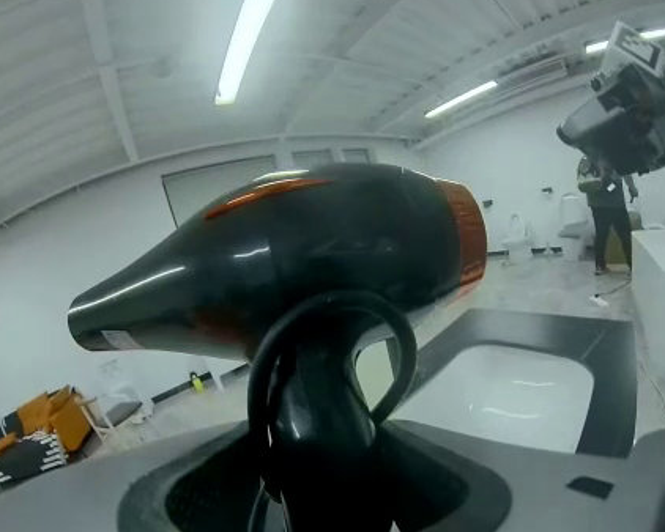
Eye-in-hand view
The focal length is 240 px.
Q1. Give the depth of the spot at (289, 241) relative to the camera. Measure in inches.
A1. 3.0 in

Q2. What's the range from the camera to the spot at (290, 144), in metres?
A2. 3.524 m

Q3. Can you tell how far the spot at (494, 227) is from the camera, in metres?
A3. 4.062 m

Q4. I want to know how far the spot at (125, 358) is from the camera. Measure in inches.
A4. 75.4 in

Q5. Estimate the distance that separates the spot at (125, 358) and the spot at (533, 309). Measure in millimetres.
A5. 4378 mm

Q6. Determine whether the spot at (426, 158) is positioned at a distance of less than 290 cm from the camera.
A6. No

